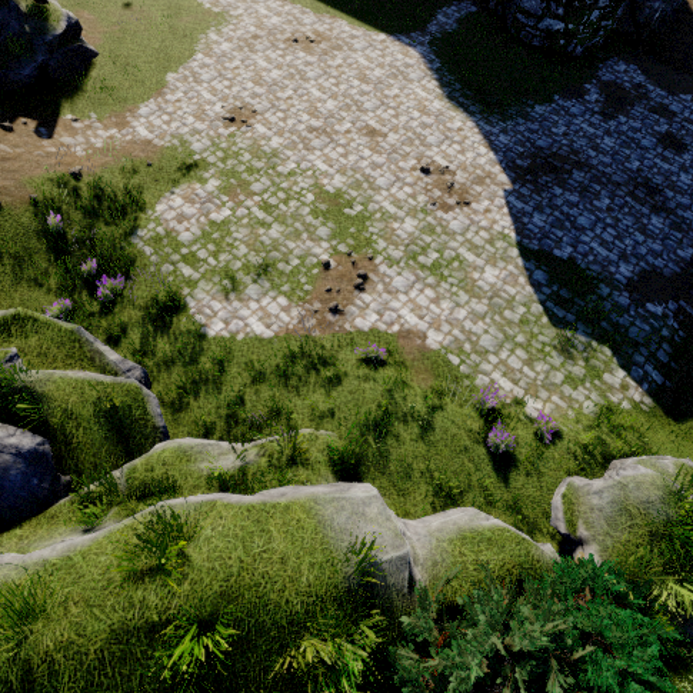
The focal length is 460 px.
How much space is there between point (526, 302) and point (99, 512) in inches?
420

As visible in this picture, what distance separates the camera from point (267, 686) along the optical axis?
564cm

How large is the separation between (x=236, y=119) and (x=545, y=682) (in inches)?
655

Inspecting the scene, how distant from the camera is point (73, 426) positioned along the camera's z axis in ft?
28.4

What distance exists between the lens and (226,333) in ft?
37.6

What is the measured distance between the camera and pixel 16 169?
12686 mm

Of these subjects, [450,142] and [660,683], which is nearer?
[660,683]

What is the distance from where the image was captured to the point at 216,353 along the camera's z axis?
1118 cm

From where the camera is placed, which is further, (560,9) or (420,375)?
(560,9)

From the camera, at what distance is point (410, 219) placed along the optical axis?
1346 centimetres

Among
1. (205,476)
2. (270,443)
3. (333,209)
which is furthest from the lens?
(333,209)

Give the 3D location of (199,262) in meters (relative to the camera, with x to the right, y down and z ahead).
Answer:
(-4.04, -2.34, 12.49)

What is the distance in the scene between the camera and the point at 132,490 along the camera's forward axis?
26.5 feet

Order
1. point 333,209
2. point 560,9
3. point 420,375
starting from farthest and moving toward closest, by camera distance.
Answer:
1. point 560,9
2. point 333,209
3. point 420,375

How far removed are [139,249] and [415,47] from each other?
14.1 metres

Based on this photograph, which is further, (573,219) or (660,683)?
(573,219)

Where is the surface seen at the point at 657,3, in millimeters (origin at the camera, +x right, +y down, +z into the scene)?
(13066, -14395, 18536)

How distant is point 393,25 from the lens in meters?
19.2

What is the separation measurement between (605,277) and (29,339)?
14.1 metres

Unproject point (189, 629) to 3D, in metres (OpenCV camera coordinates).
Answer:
(-1.81, 3.25, 5.42)

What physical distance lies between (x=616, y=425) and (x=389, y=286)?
627 centimetres

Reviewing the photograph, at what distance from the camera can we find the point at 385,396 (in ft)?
33.8

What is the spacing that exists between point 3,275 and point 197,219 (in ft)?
16.5
